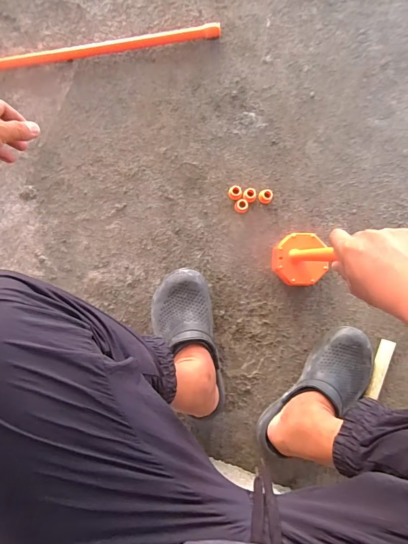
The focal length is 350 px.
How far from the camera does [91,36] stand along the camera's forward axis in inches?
29.12

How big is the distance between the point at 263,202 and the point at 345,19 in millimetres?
406

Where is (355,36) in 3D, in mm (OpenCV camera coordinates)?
(308, -479, 717)

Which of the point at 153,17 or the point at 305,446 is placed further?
the point at 153,17

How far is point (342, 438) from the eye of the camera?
20.17 inches

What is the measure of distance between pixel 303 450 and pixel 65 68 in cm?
86.3

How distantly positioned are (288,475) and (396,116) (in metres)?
0.755

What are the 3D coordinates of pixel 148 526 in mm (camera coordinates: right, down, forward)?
(-52, 239, 330)

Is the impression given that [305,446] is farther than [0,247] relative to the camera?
No

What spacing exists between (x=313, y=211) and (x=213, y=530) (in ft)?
1.857

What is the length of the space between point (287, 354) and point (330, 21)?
0.684 meters

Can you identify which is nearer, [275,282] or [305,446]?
[305,446]

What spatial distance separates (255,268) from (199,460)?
0.405 meters

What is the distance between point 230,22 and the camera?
2.378 feet

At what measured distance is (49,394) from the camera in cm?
26.9

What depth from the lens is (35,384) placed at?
0.859 feet

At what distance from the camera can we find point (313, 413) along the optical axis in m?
0.577

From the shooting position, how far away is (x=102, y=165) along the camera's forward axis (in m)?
0.734

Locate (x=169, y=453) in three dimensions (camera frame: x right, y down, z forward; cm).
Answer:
(-3.5, 18.5, 35.8)

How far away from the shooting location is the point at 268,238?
28.20 inches

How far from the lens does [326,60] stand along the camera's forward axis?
72.1 centimetres
